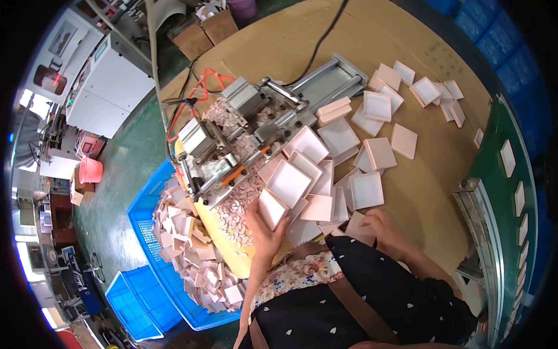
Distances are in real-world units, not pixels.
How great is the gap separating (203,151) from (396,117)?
53.5 cm

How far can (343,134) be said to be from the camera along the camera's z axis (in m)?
0.42

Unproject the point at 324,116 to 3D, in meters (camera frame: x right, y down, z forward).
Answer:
(0.102, -0.129, 0.378)

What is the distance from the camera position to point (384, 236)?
31.2 cm

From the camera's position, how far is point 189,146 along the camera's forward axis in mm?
380

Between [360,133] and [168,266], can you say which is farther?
[168,266]

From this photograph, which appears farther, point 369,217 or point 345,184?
point 345,184

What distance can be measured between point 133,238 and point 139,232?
1030 mm

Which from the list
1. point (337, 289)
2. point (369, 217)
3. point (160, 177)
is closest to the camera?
point (337, 289)

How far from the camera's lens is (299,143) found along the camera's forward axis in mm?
405

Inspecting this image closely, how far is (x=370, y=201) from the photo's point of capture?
1.271 ft

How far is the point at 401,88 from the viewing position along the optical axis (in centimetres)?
42.0

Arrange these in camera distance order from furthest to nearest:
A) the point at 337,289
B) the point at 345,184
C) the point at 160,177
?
the point at 160,177
the point at 345,184
the point at 337,289

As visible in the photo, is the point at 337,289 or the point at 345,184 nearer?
the point at 337,289

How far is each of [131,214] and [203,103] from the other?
807mm

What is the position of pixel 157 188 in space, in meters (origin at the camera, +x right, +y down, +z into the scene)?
(-0.675, 0.075, 0.833)

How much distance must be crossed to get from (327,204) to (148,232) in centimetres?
102.7

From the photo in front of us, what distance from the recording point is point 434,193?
0.38 meters

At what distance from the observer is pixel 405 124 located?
1.343ft

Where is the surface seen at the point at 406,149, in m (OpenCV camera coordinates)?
(0.344, -0.070, 0.393)

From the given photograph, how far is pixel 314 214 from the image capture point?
402mm

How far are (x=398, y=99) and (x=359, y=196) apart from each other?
0.31 meters

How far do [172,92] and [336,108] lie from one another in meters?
0.64
